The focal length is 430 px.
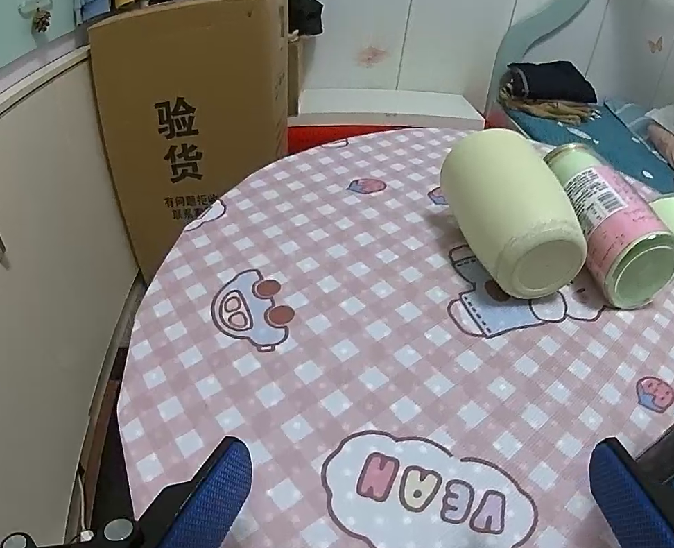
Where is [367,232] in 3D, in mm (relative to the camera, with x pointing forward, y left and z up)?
(316, -22, 30)

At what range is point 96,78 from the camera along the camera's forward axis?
2.734ft

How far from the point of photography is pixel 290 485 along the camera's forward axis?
0.571 ft

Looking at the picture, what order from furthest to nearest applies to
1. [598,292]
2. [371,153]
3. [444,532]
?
[371,153], [598,292], [444,532]

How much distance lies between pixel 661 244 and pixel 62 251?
40.67 inches

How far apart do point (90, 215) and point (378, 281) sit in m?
0.949

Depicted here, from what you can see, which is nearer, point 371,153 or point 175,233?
point 371,153

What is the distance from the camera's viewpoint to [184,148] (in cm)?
98.1

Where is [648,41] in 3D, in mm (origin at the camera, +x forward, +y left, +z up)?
(1320, -1289, 1101)

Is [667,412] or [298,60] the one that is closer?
[667,412]

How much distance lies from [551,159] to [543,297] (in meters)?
0.128

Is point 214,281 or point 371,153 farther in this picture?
point 371,153

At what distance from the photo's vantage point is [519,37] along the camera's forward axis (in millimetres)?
1396

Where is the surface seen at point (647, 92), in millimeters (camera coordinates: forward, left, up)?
(1483, -1379, 913)

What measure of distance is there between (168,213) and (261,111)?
383mm

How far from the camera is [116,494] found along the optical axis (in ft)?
2.706

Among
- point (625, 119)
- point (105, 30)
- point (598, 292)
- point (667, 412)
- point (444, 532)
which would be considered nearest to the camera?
point (444, 532)

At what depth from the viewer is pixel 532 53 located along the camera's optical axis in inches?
56.75

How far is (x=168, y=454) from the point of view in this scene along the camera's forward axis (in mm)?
185

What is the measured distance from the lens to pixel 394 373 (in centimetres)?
22.0

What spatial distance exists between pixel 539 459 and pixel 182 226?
3.658 ft

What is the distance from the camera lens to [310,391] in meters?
0.213

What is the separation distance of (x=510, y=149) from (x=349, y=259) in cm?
13.2
